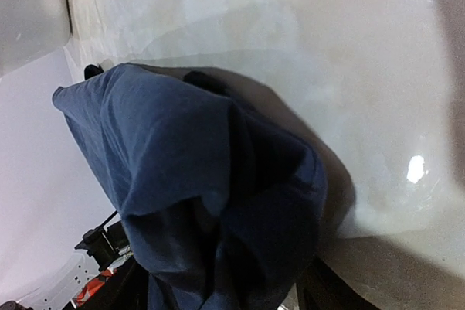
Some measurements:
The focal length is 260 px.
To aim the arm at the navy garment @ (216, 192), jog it 2 millimetres left and 51 millimetres up.
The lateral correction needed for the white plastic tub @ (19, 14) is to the left.
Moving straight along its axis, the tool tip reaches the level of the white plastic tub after 226 millimetres.
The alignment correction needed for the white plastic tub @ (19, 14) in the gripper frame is 255 millimetres left and 120 millimetres up.
